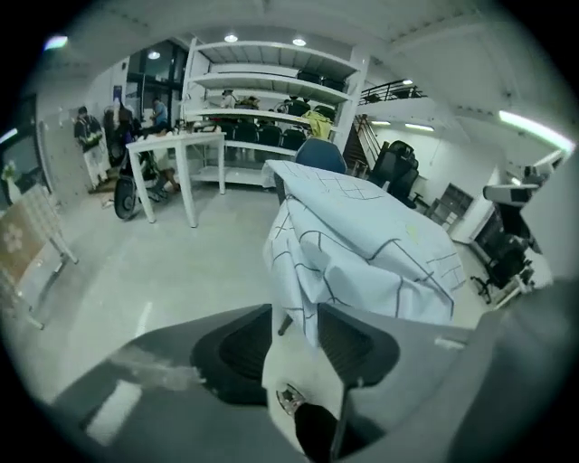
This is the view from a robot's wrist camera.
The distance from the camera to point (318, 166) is 3.4 feet.
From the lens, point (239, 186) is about 6.1 feet away.
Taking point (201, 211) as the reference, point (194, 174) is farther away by 1.0 feet.
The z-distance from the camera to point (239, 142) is 4.7 feet.
